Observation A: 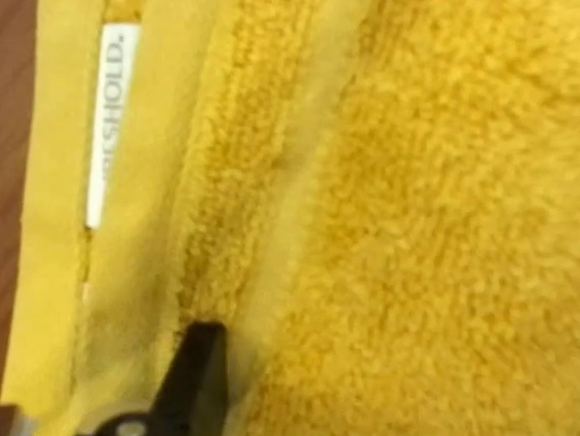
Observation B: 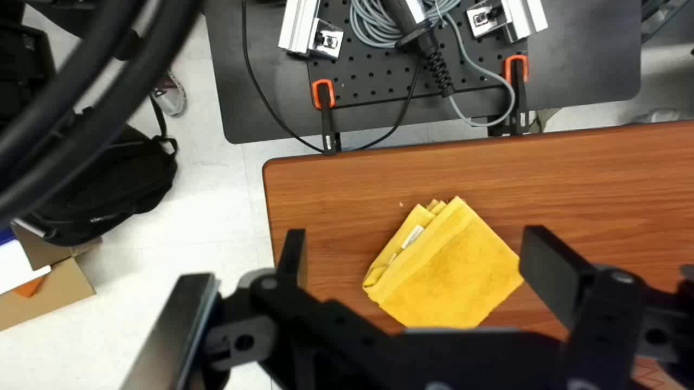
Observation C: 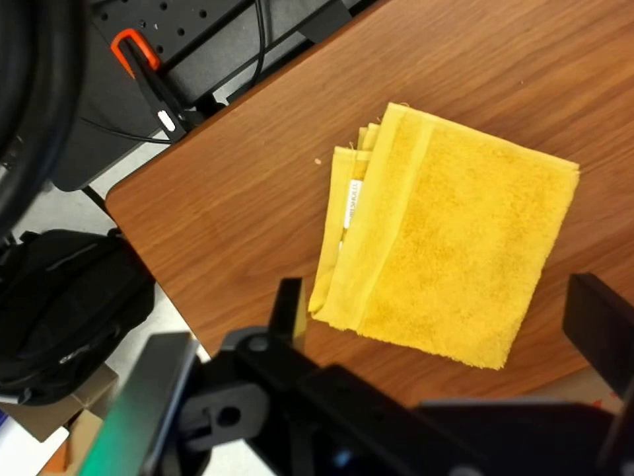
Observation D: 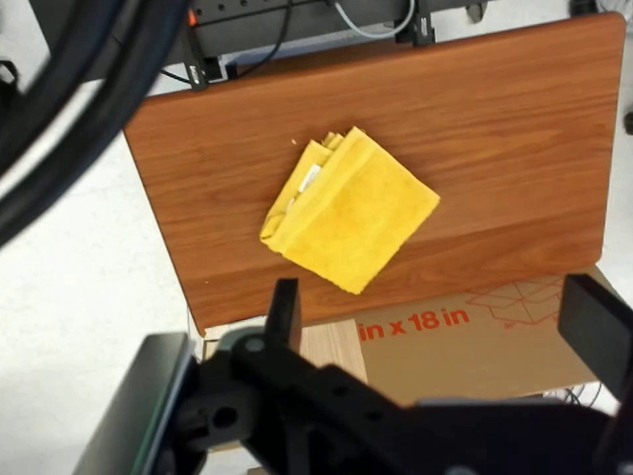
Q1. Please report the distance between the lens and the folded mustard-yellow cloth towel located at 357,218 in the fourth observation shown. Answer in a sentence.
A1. Relative to the camera, the folded mustard-yellow cloth towel located at 357,218 in the fourth observation shown sits at a depth of 24.6 inches.

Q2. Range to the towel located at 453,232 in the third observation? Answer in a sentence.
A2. The depth of the towel located at 453,232 in the third observation is 15.3 inches.

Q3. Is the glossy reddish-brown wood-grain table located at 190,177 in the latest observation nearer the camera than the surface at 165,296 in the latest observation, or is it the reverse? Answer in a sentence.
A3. Between the glossy reddish-brown wood-grain table located at 190,177 in the latest observation and the surface at 165,296 in the latest observation, the lens is nearest to the glossy reddish-brown wood-grain table located at 190,177 in the latest observation.

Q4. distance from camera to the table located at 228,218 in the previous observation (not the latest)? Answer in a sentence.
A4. The estimated depth of the table located at 228,218 in the previous observation (not the latest) from the camera is 17.3 inches.

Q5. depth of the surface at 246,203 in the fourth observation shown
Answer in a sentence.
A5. The distance between the lens and the surface at 246,203 in the fourth observation shown is 24.7 inches.

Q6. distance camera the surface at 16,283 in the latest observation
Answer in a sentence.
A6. The depth of the surface at 16,283 in the latest observation is 60.8 inches.

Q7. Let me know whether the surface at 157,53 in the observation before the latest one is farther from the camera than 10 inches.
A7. yes

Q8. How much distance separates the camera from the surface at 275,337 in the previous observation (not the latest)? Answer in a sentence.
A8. The camera is separated from the surface at 275,337 in the previous observation (not the latest) by 4.7 inches.

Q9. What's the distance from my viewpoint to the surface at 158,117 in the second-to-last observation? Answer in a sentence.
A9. The estimated depth of the surface at 158,117 in the second-to-last observation from the camera is 16.9 inches.

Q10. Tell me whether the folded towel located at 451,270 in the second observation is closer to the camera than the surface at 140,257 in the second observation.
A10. yes

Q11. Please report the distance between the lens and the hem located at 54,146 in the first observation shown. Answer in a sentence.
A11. The hem located at 54,146 in the first observation shown lies at roughly 6.8 inches from the camera.

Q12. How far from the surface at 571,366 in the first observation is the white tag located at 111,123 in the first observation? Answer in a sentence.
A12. The surface at 571,366 in the first observation lies at a distance from the white tag located at 111,123 in the first observation of about 4.3 inches.

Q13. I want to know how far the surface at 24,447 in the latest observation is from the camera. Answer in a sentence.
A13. The depth of the surface at 24,447 in the latest observation is 74.3 inches.

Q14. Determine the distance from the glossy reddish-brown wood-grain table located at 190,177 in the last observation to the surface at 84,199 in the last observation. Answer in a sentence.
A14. From the glossy reddish-brown wood-grain table located at 190,177 in the last observation to the surface at 84,199 in the last observation it is 38.0 inches.

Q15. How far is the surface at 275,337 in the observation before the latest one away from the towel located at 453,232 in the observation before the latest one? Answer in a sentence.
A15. A string stretched from the surface at 275,337 in the observation before the latest one to the towel located at 453,232 in the observation before the latest one would measure 11.7 inches.

